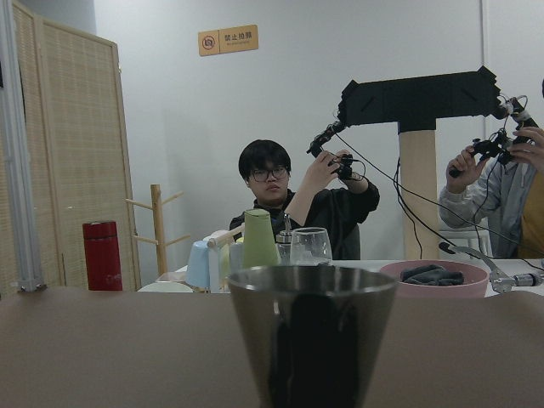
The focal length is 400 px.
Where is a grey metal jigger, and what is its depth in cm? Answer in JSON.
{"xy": [312, 320], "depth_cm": 19.6}
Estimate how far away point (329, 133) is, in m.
1.30
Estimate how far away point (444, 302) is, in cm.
57.2
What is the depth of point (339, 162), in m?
1.26
